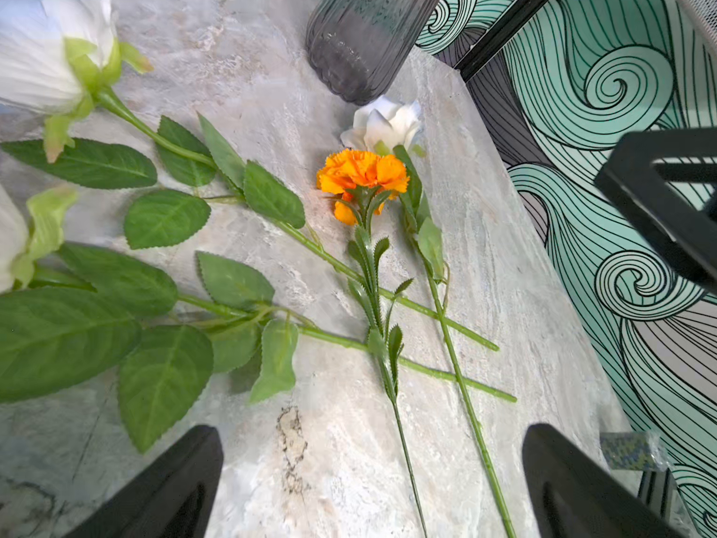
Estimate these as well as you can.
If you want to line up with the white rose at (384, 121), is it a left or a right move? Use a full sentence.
To center on the white rose at (384, 121), the arm must translate right.
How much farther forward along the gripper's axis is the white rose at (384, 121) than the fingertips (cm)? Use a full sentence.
Along the tool axis, the white rose at (384, 121) sits beyond the tool tip by 24.7 centimetres.
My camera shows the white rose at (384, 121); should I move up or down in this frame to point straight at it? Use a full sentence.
To line up on the white rose at (384, 121), the camera view shows the gripper should go up.
